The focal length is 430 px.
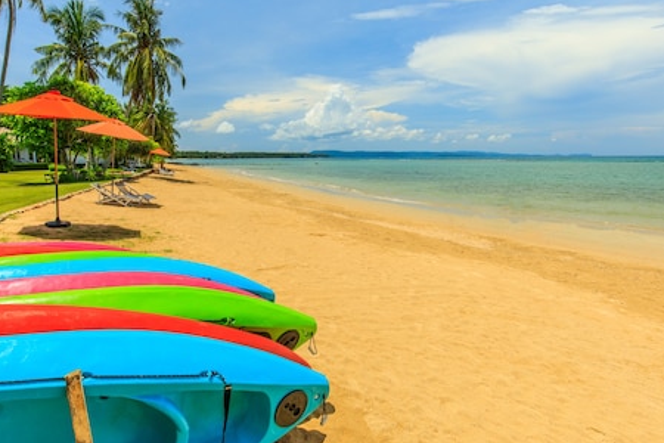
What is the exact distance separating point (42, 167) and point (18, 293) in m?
41.8

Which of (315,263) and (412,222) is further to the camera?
(412,222)

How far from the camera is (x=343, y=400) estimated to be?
12.3 feet

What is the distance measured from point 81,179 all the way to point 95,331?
957 inches

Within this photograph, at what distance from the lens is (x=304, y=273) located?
7.39 metres

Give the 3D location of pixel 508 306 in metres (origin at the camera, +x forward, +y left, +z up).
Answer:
(6.60, -2.52, -1.22)

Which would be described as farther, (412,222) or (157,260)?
(412,222)

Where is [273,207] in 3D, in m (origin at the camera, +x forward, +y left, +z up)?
(17.10, 2.38, 0.57)

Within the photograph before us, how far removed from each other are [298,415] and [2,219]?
9.58 metres

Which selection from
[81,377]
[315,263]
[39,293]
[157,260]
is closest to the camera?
[81,377]

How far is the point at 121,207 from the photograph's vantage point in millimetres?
13050

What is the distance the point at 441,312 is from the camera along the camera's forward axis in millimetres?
6077

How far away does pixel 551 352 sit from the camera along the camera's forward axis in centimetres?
513

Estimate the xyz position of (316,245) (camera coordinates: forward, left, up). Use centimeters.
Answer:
(969, 38, -54)

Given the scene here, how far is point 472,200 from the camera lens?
2469cm

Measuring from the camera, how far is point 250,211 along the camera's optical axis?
14.9m

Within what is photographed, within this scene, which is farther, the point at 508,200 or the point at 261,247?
the point at 508,200

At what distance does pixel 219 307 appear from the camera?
2.95 meters

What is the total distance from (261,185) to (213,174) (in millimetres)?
15452

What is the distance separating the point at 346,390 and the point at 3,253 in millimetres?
3159

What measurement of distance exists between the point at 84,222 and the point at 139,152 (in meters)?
25.0

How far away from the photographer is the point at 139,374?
199cm

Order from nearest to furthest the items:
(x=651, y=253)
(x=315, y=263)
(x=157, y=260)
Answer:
(x=157, y=260)
(x=315, y=263)
(x=651, y=253)
